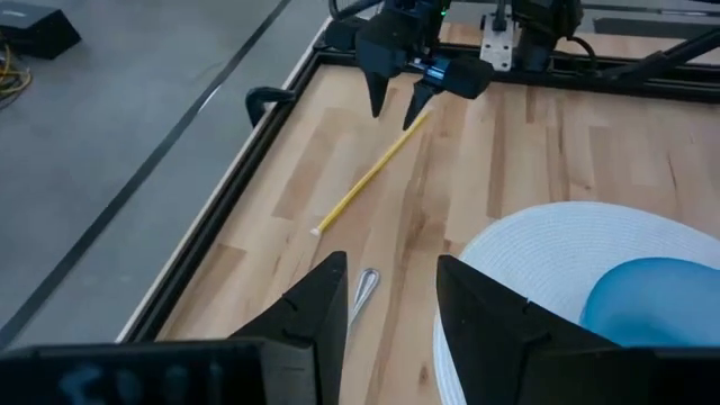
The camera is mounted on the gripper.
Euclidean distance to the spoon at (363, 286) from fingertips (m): 0.298
